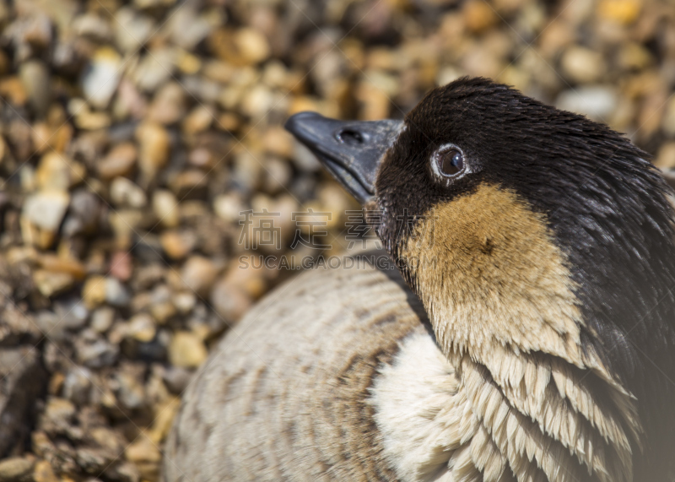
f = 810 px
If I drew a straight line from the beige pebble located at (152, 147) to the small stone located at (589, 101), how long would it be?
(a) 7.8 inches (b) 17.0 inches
a
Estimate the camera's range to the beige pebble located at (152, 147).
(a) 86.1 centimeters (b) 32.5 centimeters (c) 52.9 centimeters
b
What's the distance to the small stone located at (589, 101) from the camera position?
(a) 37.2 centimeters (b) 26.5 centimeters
a
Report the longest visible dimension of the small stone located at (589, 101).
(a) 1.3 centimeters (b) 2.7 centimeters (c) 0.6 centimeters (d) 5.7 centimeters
b
